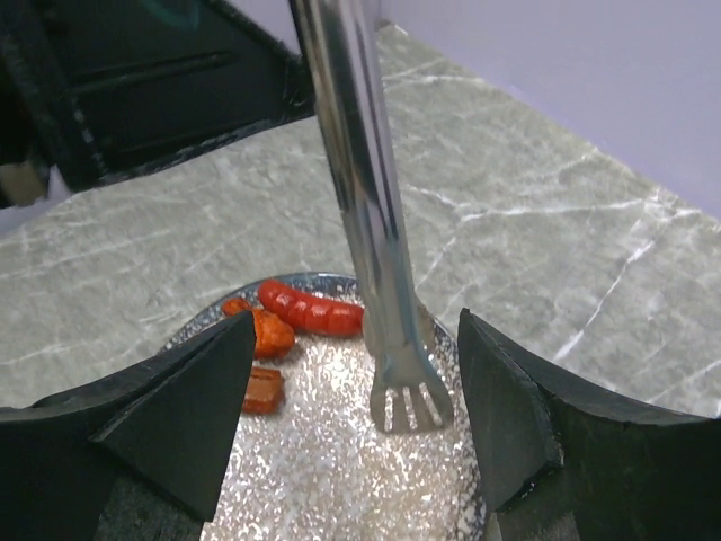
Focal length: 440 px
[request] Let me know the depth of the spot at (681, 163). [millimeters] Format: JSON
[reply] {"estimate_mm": 382}
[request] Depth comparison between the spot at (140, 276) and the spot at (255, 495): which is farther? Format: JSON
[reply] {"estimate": "spot at (140, 276)"}
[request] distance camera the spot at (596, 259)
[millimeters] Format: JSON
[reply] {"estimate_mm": 372}
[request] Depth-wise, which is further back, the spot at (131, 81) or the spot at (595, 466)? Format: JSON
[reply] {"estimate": "spot at (131, 81)"}
